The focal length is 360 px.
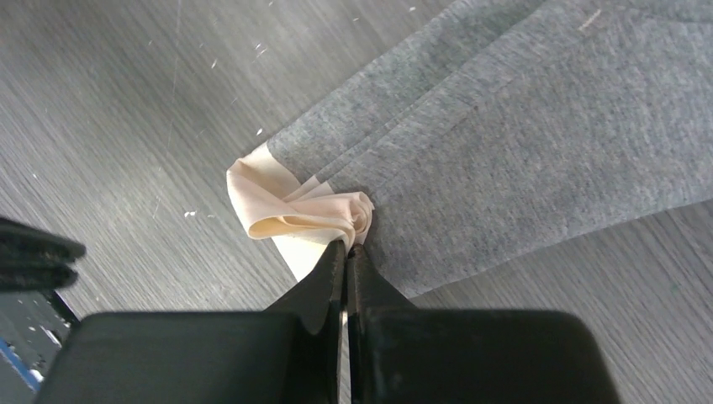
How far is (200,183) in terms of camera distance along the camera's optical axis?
17.3cm

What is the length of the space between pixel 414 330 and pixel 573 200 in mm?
123

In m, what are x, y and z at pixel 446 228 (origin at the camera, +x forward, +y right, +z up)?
(0.145, 0.038, -0.009)

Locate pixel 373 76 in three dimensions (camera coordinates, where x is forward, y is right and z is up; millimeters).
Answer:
(141, 8, 51)

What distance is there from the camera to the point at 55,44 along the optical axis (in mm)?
174

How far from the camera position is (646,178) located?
4.85 inches

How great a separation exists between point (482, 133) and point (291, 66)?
0.08 m

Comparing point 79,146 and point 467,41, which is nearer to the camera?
point 467,41

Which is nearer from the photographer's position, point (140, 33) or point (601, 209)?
point (601, 209)

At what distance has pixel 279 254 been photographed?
172 mm

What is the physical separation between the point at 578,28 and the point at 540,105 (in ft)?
0.09

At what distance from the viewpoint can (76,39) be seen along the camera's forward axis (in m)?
0.17

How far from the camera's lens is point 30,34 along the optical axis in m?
0.18

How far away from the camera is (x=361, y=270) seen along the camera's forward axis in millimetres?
108

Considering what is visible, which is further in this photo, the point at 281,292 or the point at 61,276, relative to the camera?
the point at 281,292

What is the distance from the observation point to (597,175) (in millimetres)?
126
